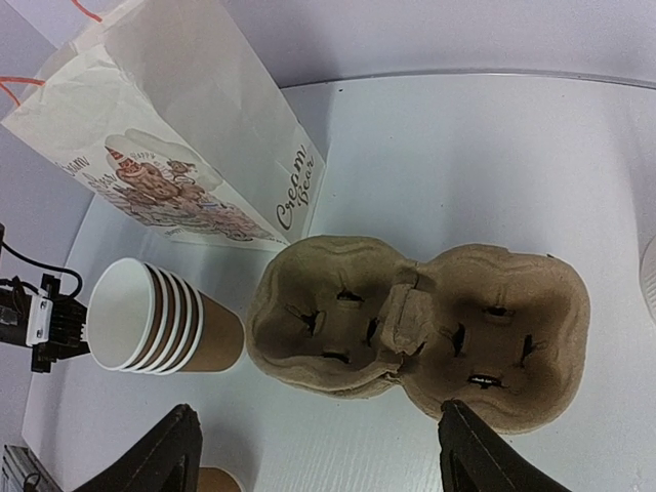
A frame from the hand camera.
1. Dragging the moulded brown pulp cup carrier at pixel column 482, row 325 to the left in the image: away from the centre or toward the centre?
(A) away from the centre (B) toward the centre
(B) toward the centre
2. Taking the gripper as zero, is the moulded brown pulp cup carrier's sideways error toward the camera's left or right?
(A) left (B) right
(B) right
